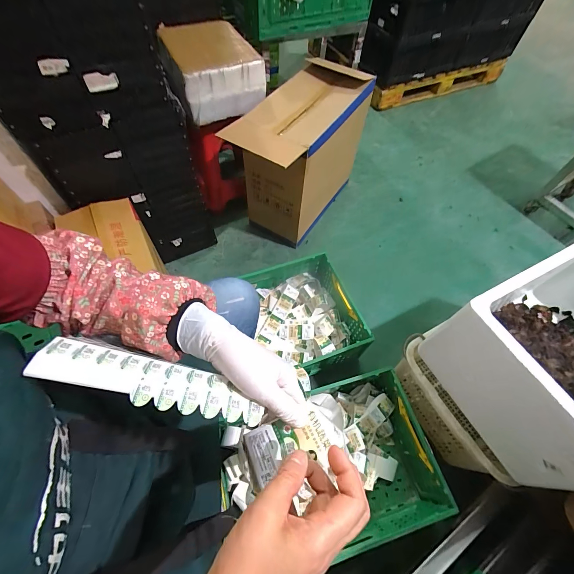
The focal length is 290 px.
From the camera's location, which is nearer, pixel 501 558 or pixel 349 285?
pixel 501 558

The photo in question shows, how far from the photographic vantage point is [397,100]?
193.9 centimetres

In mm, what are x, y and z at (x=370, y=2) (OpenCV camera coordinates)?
(396, -1344, 1382)

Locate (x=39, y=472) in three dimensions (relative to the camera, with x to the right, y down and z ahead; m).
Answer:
(-0.198, 0.149, 0.234)

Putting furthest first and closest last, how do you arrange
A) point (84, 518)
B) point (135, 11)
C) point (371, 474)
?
point (371, 474) → point (135, 11) → point (84, 518)

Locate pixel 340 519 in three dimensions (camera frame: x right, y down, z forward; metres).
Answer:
(0.038, 0.164, 0.207)

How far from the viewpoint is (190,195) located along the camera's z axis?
1.131 metres

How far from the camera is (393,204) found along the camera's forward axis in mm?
1585

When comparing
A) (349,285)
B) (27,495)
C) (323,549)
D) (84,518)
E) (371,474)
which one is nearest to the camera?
(323,549)

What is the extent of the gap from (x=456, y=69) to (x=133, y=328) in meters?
2.487

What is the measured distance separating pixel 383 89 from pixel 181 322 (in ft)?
6.962

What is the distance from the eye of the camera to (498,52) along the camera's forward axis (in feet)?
6.103

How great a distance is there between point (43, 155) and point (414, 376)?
1234 millimetres

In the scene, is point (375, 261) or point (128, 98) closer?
point (128, 98)

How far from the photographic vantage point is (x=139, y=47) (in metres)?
0.782

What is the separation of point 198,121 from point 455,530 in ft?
5.140

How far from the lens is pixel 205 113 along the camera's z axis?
1120mm

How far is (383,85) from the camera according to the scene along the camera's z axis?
1.827 m

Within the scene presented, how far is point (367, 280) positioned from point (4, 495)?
1295 millimetres

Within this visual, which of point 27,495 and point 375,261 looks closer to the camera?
point 27,495

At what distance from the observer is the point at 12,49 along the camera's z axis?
634 millimetres

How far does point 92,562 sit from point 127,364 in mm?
221

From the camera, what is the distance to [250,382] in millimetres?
276
